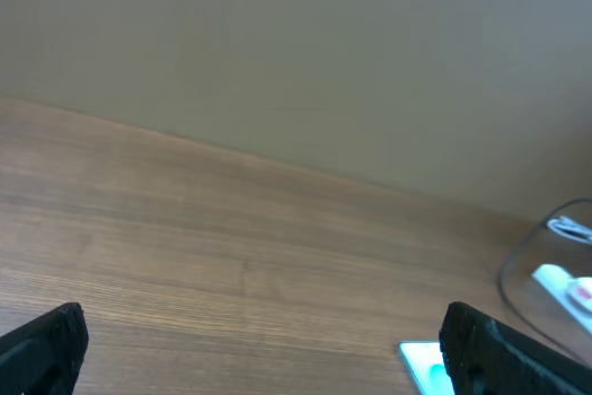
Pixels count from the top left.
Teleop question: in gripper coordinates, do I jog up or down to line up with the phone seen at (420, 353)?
down
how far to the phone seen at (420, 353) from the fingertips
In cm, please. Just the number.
34.4
